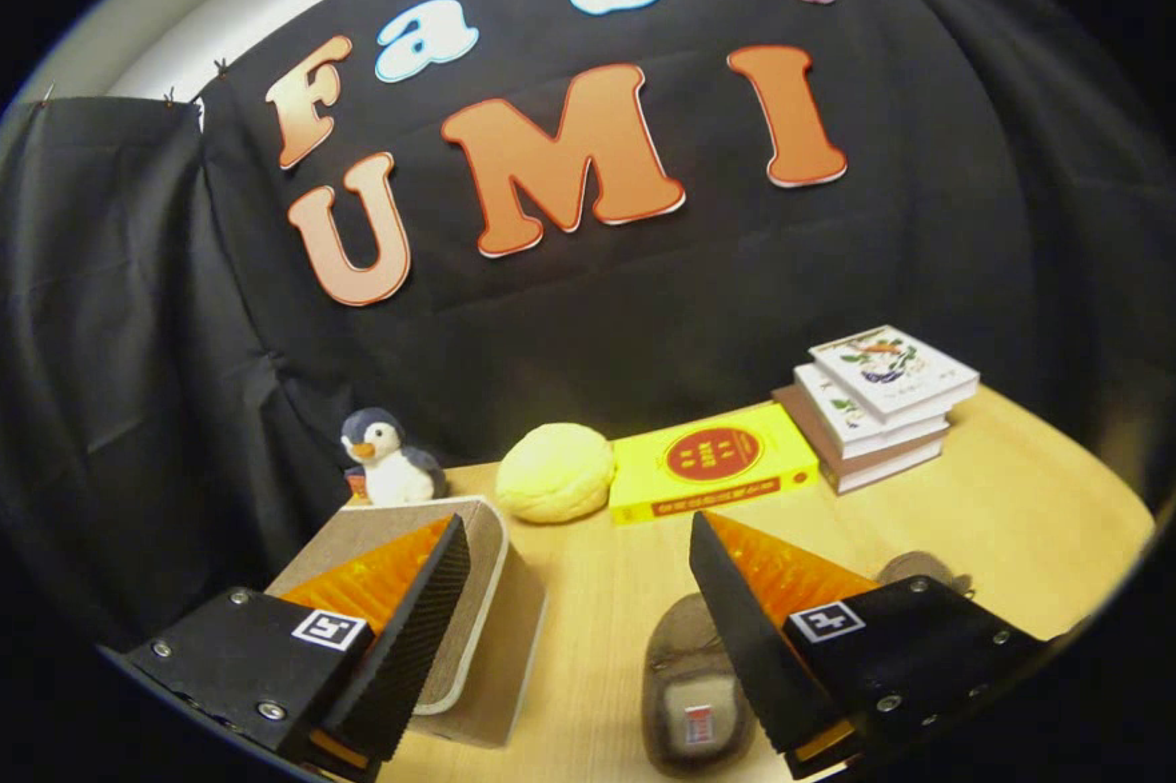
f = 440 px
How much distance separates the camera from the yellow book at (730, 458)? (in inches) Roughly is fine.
Maybe 21 in.
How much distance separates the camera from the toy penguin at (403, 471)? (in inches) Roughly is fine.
Maybe 25 in.
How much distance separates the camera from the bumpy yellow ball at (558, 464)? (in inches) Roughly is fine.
Maybe 21 in.
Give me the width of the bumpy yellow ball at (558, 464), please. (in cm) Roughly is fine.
I'd put it at 15 cm.
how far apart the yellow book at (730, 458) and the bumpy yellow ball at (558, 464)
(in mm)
roughly 229 mm
